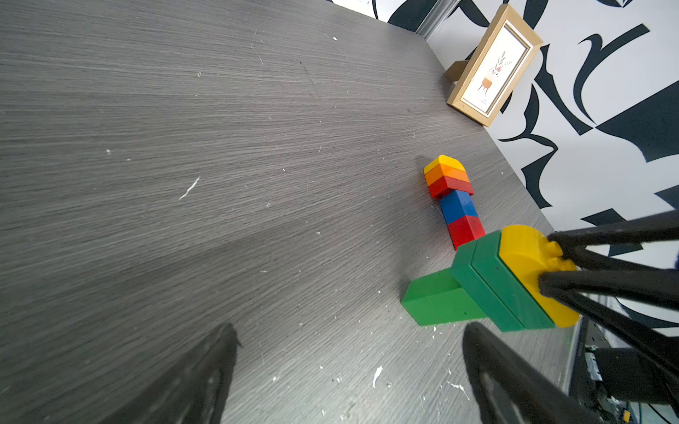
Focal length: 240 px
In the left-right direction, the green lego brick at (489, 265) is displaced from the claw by 10.1 centimetres right.
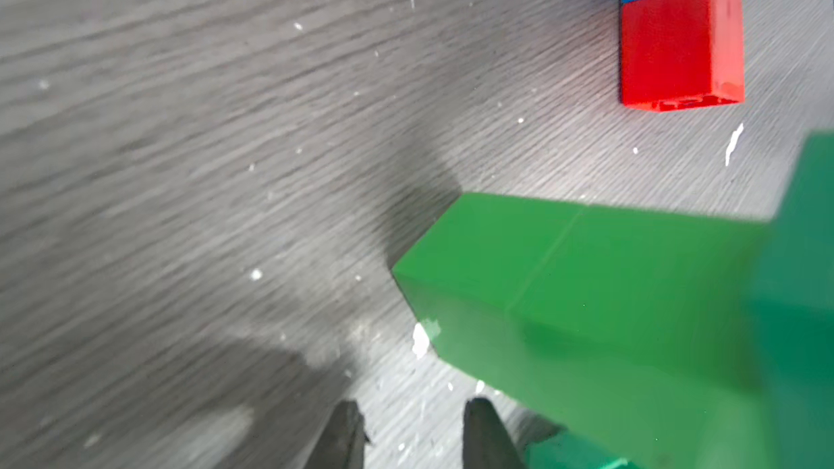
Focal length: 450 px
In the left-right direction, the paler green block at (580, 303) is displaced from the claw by 2.9 centimetres right.
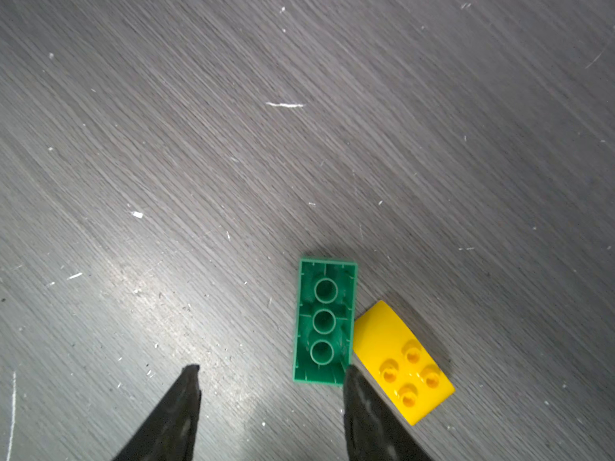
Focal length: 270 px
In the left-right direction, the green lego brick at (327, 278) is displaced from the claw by 2.7 centimetres right.
